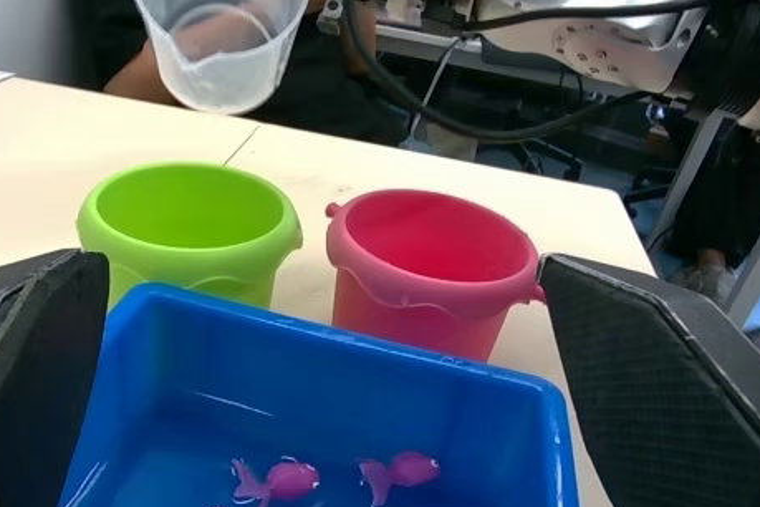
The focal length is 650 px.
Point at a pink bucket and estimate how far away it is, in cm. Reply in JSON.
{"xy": [413, 282], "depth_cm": 31.6}
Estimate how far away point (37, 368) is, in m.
0.070
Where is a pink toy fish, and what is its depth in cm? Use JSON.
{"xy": [409, 469], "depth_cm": 28.9}
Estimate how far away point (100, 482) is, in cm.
28.0
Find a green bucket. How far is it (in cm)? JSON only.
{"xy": [229, 211], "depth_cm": 40.1}
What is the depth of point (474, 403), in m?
0.275
